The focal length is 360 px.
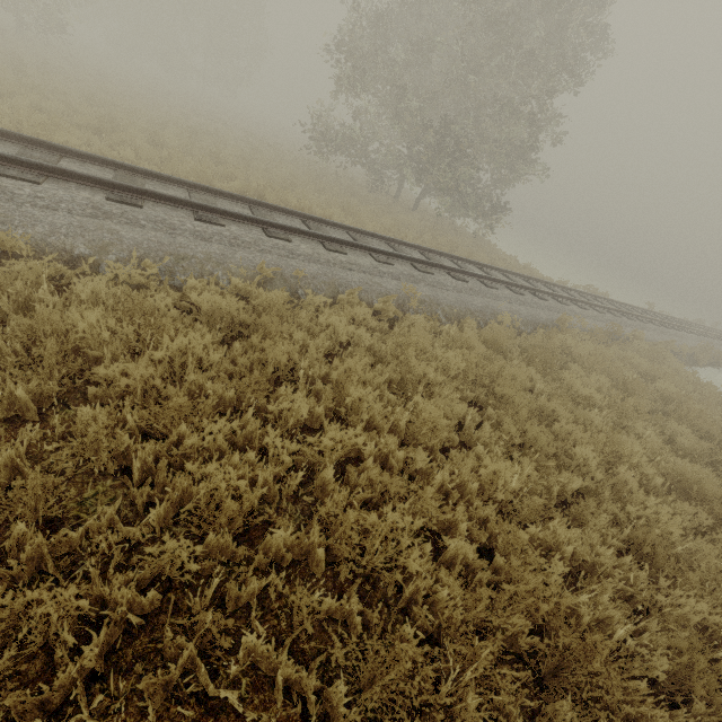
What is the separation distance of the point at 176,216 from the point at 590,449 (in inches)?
314

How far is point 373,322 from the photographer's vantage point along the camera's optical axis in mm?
6617

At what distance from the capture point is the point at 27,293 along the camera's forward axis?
4.16 m

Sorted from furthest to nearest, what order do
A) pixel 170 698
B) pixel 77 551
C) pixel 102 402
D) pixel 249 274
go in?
pixel 249 274 → pixel 102 402 → pixel 77 551 → pixel 170 698

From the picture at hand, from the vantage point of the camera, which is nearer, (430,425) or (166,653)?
(166,653)

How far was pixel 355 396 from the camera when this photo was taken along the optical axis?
4527 millimetres

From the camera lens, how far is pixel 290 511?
3432mm

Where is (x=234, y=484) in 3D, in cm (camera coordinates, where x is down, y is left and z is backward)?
(100, 102, -291)

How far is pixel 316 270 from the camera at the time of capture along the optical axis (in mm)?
7477

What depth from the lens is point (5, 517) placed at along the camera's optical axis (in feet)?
8.48

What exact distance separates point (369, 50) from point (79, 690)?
935 inches

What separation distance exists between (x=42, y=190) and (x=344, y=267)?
5.27 meters

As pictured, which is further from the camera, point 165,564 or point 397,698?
point 165,564

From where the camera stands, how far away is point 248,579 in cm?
268

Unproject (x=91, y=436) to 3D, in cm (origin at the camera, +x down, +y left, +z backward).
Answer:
(62, 222, -298)

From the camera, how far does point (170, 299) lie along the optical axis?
15.4ft

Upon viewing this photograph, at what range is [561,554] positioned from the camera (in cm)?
389

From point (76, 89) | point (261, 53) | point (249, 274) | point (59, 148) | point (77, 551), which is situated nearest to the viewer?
point (77, 551)

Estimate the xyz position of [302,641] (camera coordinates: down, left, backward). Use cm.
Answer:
(204, 42, -263)

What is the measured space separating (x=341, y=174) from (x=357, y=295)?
20151 mm

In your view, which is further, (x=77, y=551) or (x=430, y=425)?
(x=430, y=425)

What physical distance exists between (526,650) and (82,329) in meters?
5.29
